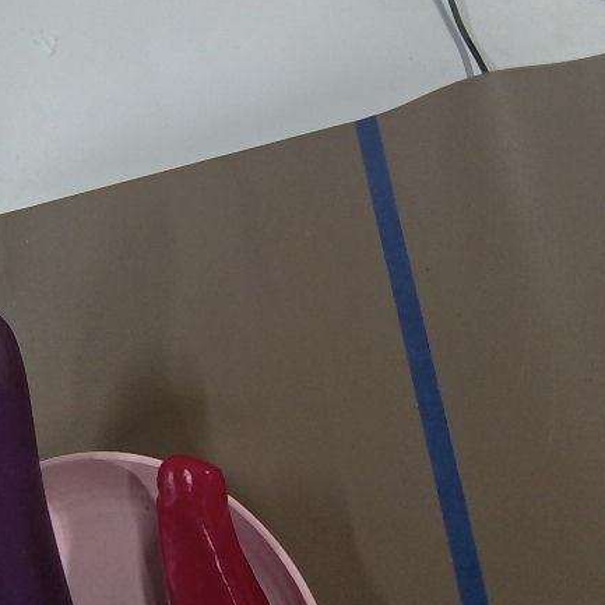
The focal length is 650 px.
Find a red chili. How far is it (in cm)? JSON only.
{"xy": [217, 597], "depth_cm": 24.0}
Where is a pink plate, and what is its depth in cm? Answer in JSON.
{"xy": [102, 492], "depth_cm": 29.4}
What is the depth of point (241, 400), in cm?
29.7
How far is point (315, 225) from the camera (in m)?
0.302
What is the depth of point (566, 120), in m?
0.280
